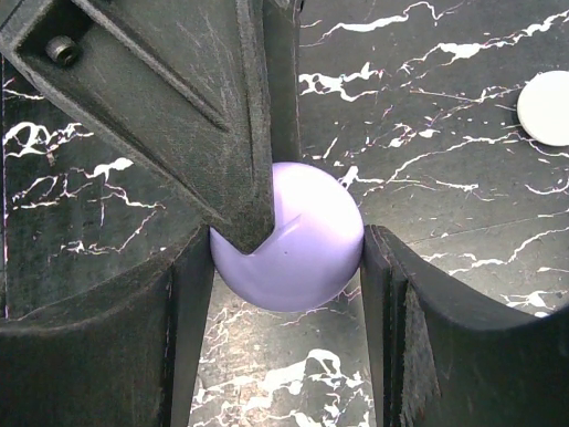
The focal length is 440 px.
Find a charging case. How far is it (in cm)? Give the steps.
Location: (302, 235)
Opposite edges: (240, 297), (345, 188)
Span in the image = sqrt((345 - 240)**2 + (297 - 188)**2) = 151 px
Actual span ~ 4.7 cm
Depth = focal length * actual span / span in the image = 440 * 4.7 / 151 = 13.7 cm
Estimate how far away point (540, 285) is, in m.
0.266
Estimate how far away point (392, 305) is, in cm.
10.1
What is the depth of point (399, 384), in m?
0.097
